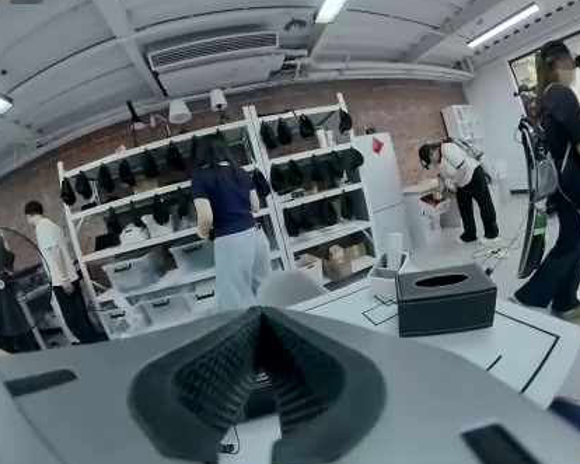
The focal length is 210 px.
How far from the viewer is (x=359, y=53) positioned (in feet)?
8.88

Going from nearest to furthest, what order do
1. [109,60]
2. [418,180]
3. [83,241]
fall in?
[109,60]
[83,241]
[418,180]

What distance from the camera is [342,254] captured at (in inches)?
94.41

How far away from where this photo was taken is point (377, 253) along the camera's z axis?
2519 millimetres

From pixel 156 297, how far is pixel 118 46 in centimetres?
266.5

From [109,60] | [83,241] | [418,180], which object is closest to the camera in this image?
[109,60]

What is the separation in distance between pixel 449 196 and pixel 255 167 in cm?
274.7

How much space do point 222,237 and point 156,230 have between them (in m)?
1.05

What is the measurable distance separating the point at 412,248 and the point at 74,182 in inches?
169.19

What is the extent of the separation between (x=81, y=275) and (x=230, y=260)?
2.56 metres

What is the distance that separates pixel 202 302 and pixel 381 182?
7.759 feet

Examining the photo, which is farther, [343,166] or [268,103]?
[268,103]

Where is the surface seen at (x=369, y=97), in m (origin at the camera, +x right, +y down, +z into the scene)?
(1.357, -2.154, 3.002)

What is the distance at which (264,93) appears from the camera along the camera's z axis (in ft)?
8.33

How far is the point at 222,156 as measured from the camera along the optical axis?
4.284ft

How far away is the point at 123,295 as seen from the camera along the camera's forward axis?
1740mm

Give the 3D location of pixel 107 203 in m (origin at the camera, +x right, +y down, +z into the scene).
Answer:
(-1.785, -0.235, 1.616)

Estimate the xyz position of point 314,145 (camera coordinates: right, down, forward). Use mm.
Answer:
(314, -1046, 2440)

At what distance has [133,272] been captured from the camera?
5.578ft

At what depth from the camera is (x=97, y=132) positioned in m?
2.01

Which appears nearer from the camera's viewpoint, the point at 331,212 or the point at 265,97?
the point at 331,212

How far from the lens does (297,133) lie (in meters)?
2.21

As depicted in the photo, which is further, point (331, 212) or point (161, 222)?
point (331, 212)
